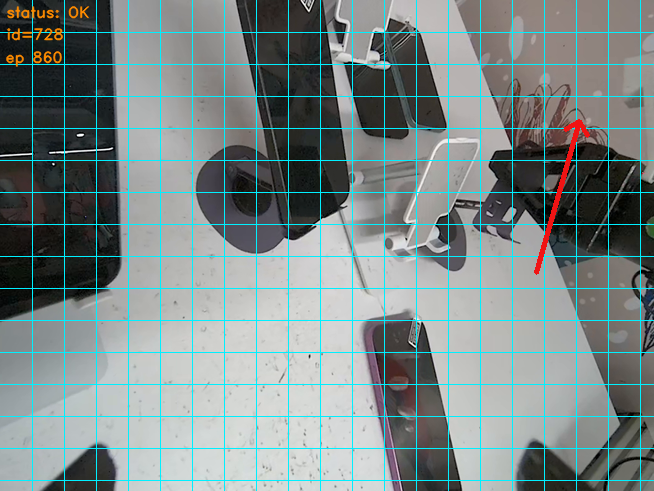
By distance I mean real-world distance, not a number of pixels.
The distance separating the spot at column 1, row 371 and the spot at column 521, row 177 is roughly 36.6 centimeters.
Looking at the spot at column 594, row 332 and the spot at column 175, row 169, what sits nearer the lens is the spot at column 175, row 169.
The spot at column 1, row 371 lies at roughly 20.7 centimeters from the camera.
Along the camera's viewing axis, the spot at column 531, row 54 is 69.5 centimeters out.
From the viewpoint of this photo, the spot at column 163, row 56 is 32.3 centimeters away.
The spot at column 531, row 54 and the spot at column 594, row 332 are 43.2 centimeters apart.
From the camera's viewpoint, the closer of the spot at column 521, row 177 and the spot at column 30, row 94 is the spot at column 30, row 94.
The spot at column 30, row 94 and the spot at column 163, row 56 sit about 21.1 centimeters from each other.
